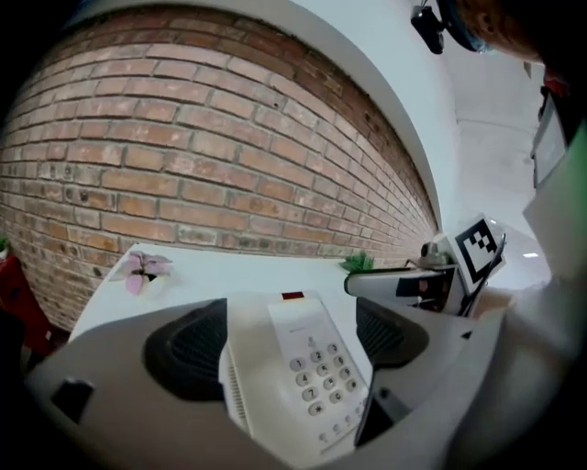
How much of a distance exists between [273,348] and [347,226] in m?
0.538

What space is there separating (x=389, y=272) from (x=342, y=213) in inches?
17.08

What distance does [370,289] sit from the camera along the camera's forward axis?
0.410 feet

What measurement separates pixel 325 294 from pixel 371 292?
253 mm

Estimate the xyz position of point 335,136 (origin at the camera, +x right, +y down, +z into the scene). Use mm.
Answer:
(136, -319, 390)

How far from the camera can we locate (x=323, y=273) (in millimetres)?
458

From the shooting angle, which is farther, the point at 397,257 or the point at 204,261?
the point at 397,257

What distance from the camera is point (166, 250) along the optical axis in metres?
0.272

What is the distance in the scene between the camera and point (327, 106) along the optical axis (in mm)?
337

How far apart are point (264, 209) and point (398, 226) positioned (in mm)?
963

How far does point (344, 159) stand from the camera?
43.9cm

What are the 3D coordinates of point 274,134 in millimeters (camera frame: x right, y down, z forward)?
(-50, -257, 314)

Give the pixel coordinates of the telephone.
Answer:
(303, 367)

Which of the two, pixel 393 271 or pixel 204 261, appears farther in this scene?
pixel 204 261

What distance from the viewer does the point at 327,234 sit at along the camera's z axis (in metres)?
0.535

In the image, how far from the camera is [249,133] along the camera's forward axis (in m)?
0.287

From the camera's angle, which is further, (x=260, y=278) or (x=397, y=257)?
(x=397, y=257)

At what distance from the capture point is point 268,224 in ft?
1.325
